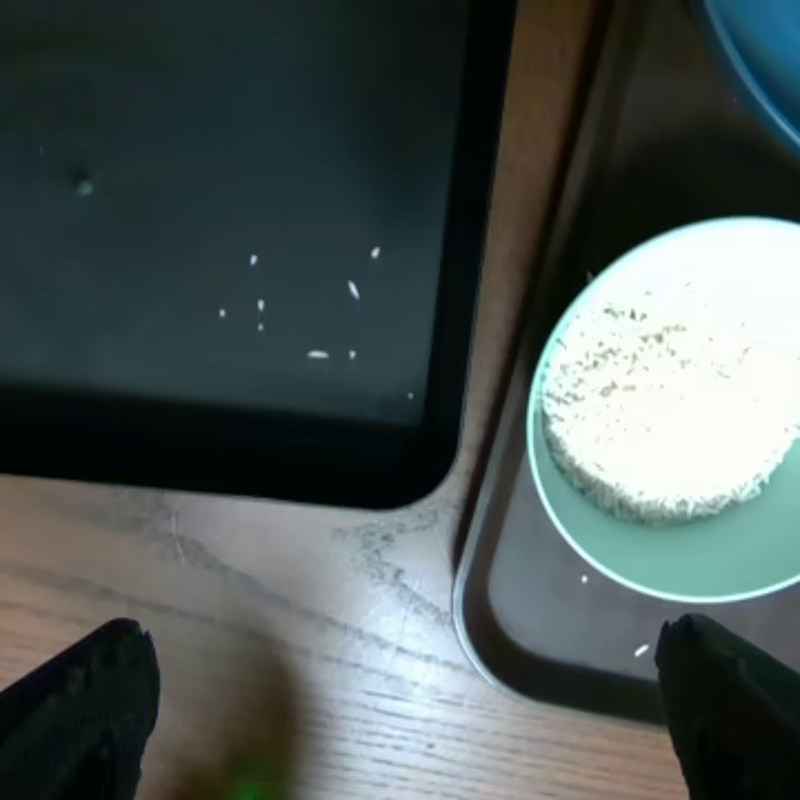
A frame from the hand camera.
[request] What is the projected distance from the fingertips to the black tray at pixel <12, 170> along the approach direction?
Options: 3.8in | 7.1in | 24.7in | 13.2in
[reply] 7.1in
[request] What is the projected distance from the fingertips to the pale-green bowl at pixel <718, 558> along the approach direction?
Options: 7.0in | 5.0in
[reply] 5.0in
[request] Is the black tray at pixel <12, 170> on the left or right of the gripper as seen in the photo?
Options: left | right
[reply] left
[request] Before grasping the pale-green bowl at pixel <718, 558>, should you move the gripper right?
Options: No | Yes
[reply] Yes
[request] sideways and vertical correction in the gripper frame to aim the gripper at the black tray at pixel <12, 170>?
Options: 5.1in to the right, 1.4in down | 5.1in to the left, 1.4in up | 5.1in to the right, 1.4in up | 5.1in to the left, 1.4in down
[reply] 5.1in to the left, 1.4in up
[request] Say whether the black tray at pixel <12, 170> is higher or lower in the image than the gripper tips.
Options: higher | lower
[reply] higher
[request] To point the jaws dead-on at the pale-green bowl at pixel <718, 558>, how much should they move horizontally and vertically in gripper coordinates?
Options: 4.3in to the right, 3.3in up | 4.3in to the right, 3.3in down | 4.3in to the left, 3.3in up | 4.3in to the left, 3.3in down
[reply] 4.3in to the right, 3.3in down
